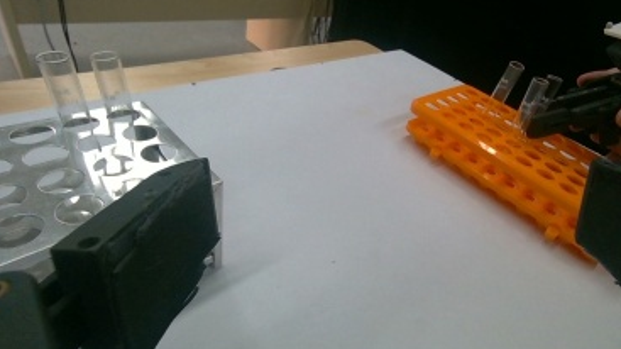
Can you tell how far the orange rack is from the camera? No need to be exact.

34 centimetres

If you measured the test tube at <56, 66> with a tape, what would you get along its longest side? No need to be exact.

4 centimetres

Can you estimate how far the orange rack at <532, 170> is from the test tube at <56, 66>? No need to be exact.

36 centimetres

